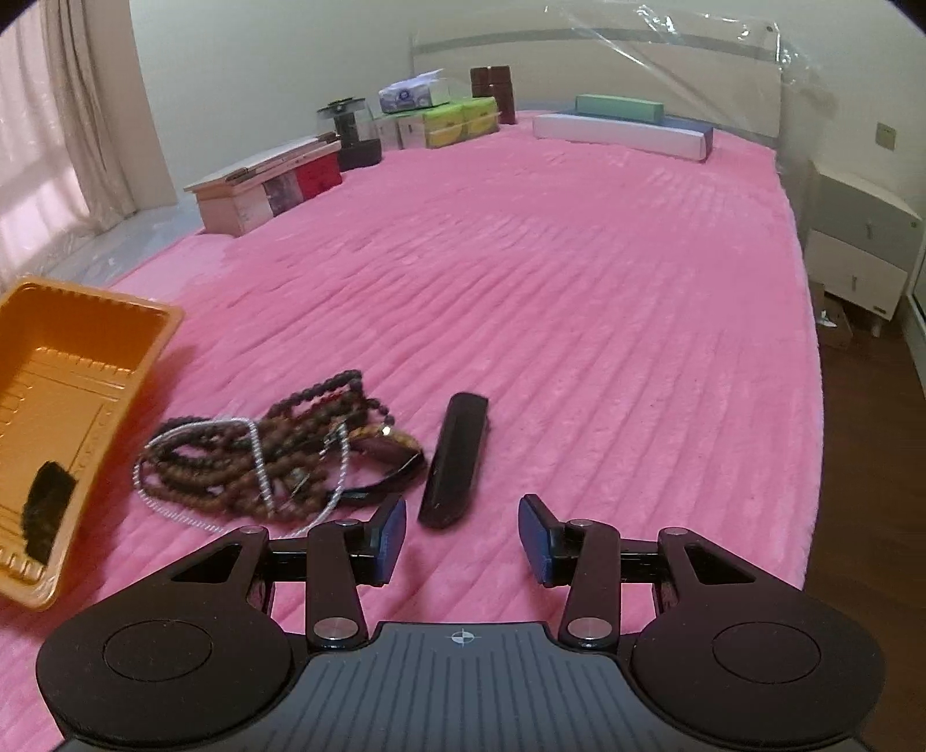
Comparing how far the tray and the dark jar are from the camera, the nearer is the tray.
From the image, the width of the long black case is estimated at 0.9 inches.
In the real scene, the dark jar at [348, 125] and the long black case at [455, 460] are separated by 32.1 inches, point to point.
